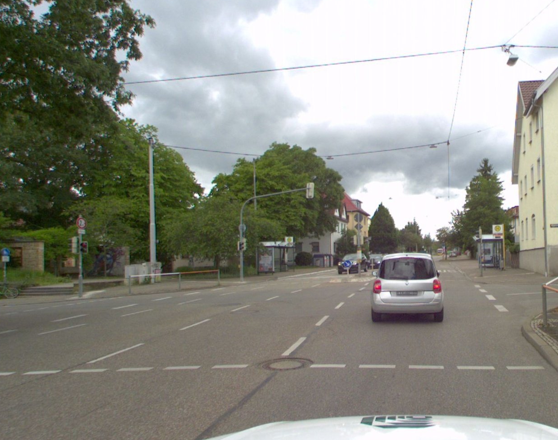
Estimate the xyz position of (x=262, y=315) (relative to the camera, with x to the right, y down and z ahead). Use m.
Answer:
(-0.34, 2.53, 11.94)

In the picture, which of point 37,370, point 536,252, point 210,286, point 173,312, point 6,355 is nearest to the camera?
point 37,370

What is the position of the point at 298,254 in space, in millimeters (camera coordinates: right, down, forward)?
(3339, 4967, 63994)

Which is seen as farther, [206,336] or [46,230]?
[46,230]

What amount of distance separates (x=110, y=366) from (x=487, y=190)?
65.4 meters

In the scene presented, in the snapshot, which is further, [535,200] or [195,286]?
[195,286]

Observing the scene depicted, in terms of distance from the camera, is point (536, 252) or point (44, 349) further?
point (536, 252)

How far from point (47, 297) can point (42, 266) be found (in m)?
7.72

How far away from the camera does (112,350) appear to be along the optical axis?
28.5 feet

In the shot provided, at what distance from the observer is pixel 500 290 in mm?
17042

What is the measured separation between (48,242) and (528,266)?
34931 mm

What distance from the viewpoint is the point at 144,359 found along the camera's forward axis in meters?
7.58

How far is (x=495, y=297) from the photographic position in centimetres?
1371

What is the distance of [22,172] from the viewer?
1633 inches

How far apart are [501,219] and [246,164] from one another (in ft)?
127

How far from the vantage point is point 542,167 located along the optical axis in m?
21.6

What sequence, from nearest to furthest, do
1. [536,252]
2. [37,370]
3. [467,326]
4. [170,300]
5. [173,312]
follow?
[37,370]
[467,326]
[173,312]
[170,300]
[536,252]

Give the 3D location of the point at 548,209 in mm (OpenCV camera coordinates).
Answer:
(14268, -638, 20644)

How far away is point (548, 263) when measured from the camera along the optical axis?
66.4 feet

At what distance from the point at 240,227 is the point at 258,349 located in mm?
28028

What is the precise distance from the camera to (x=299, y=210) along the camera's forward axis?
47.0 metres

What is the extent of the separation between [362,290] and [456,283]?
6898mm

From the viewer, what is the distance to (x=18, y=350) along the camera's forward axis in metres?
9.74
